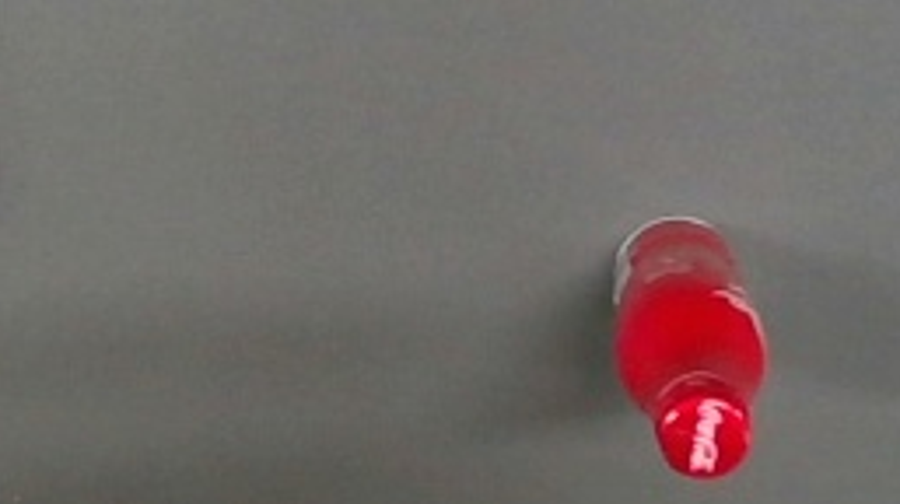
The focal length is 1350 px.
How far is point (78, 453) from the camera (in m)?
0.62
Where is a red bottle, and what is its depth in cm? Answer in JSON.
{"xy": [688, 327], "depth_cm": 45.0}
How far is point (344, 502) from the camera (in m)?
0.62
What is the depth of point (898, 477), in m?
0.60
